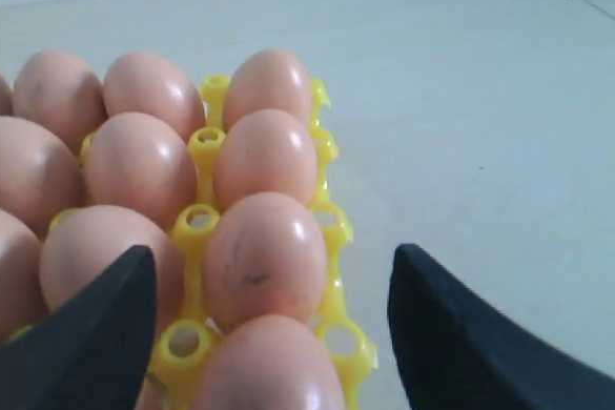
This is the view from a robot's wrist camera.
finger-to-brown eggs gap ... 0.044 m
